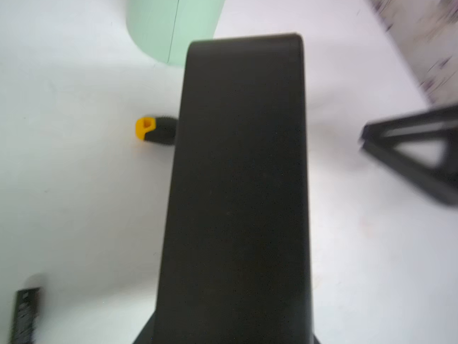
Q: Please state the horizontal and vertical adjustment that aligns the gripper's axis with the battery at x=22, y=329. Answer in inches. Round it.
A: 5 to the left, then 3 down
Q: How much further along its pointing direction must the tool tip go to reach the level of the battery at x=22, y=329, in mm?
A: 35
